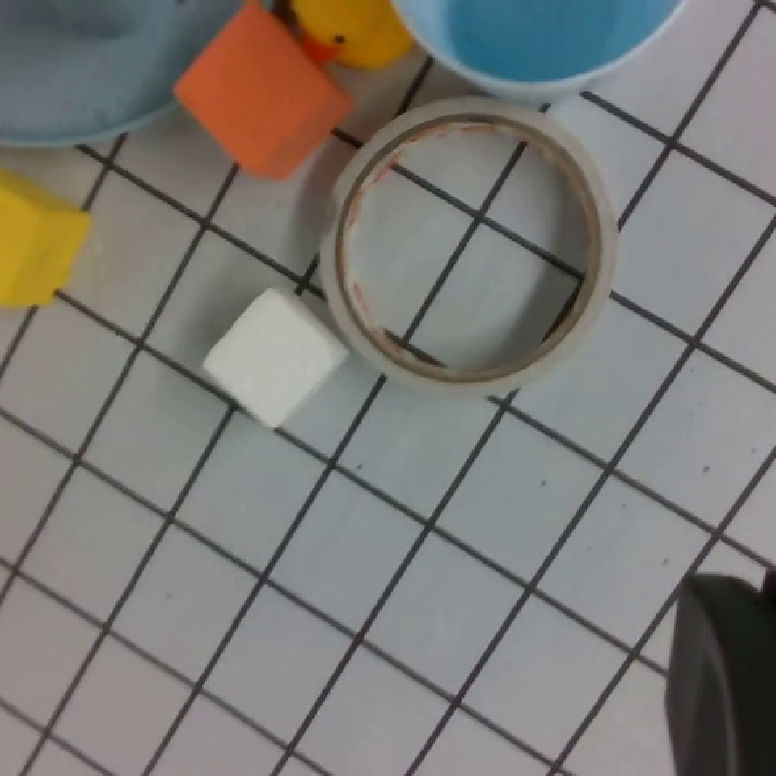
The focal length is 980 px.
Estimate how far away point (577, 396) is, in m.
0.325
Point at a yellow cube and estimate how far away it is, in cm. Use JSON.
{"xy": [2, 235], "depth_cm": 32.0}
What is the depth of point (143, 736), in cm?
36.2
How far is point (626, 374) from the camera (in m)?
0.322
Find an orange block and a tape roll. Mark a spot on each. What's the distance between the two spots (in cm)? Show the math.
Orange block: pixel (262, 89), depth ≈ 30.2 cm
Tape roll: pixel (469, 243), depth ≈ 32.7 cm
Gap in the image plane ≈ 7.8 cm
Depth gap = 32.7 − 30.2 = 2.5 cm
Distance = √(gap in the image plane² + depth gap²) = √(7.8² + 2.5²) = 8.2 cm
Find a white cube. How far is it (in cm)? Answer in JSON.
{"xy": [277, 358], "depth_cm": 31.6}
